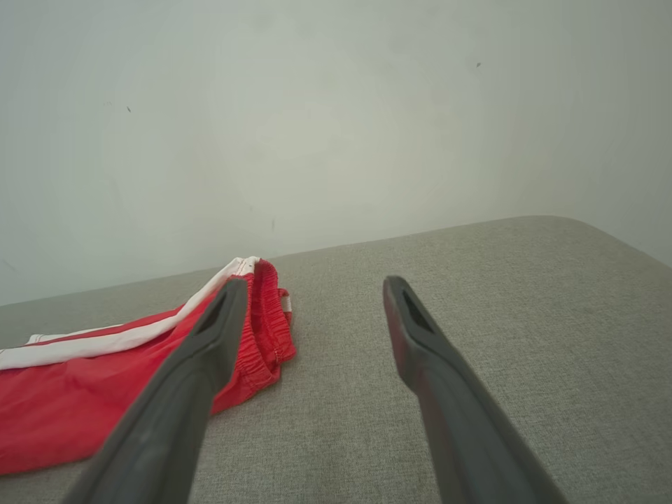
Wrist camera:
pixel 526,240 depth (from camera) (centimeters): 38.6
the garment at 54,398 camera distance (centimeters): 24.0
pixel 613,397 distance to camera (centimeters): 19.2
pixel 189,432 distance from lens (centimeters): 6.6
